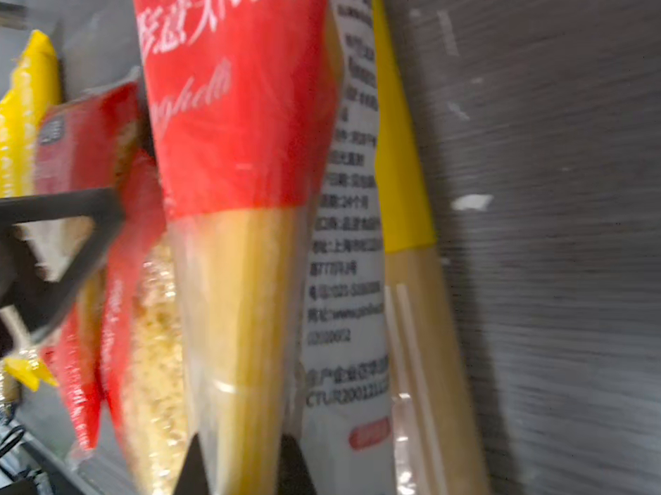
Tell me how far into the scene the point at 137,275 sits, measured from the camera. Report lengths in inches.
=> I'd estimate 9.4 inches.
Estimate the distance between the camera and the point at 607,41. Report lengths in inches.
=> Roughly 5.4 inches.
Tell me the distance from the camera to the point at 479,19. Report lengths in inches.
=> Depth: 6.2 inches.
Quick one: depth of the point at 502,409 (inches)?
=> It's roughly 6.8 inches from the lens.
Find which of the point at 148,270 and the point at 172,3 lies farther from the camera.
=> I'd go with the point at 148,270.
